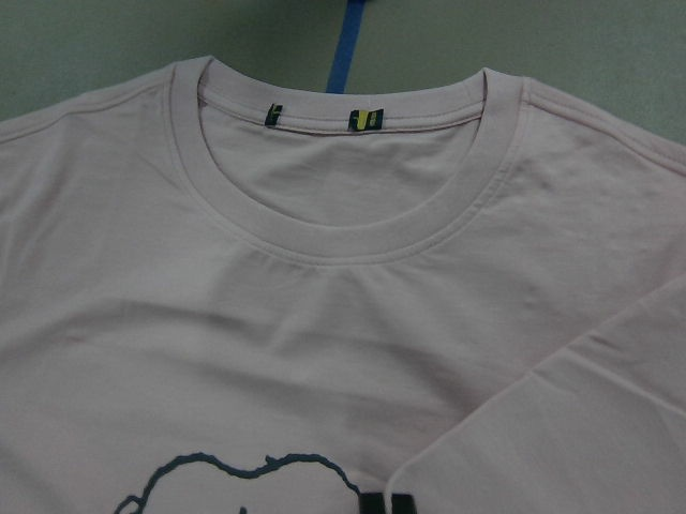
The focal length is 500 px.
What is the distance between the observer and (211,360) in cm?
23.4

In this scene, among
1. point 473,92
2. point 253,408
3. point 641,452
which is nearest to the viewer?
point 641,452

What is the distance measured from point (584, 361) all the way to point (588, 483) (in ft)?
0.153

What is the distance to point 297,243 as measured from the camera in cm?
24.4

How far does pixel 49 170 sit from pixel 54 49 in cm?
8.9

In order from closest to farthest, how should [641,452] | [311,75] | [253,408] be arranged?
[641,452], [253,408], [311,75]

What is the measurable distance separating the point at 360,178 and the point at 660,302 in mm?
143

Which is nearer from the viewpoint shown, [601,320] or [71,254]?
[601,320]

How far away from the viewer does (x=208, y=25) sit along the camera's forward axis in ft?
0.977

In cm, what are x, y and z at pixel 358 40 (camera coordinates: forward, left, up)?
(27.4, -0.8, 11.9)

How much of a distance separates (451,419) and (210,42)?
0.809 ft

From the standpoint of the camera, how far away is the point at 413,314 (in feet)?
0.732

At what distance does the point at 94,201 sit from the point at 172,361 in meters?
0.104

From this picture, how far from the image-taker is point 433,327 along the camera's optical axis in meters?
0.220

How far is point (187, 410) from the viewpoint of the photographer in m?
0.228

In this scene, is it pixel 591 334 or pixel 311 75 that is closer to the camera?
pixel 591 334

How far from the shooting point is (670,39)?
0.240 m

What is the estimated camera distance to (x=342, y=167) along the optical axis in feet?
0.828

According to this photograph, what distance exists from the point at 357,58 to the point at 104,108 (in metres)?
0.152

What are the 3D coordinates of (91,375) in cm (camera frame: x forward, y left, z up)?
(24.2, 12.3, -5.9)

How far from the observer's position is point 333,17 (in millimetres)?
282

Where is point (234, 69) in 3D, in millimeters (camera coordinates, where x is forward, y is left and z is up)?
(284, 63, 107)

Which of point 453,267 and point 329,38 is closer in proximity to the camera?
point 453,267
